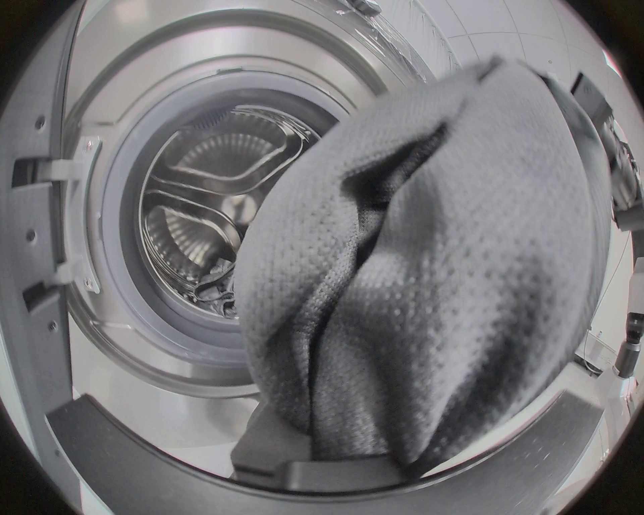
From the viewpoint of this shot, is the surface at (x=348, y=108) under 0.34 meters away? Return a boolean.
True

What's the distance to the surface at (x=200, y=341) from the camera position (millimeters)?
164 millimeters.

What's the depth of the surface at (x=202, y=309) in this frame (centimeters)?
22 centimeters.

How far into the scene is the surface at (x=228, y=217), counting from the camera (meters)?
0.38 meters.

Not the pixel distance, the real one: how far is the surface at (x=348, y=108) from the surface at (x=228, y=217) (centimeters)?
35 centimeters.

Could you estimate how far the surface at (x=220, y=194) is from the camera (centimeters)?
36 centimeters.

